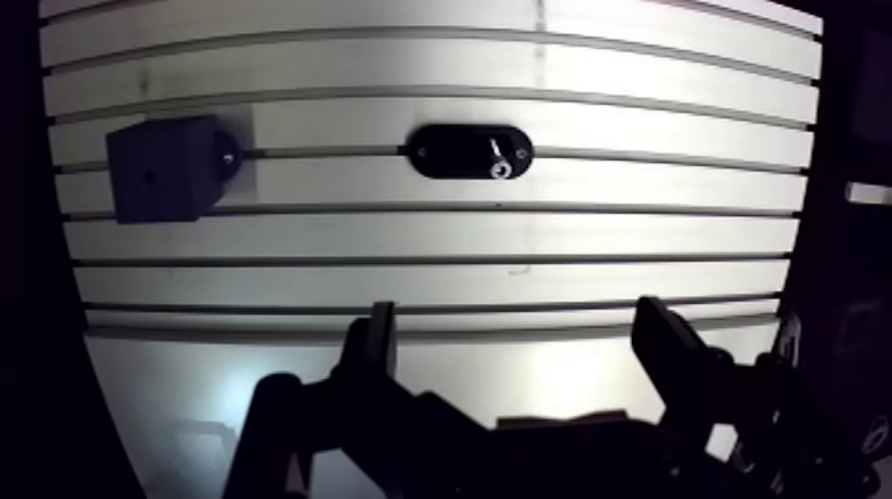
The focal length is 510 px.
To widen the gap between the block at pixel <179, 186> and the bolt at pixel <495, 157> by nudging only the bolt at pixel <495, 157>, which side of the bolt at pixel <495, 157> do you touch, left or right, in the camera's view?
left
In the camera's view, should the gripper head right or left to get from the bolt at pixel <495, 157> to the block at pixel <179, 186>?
left
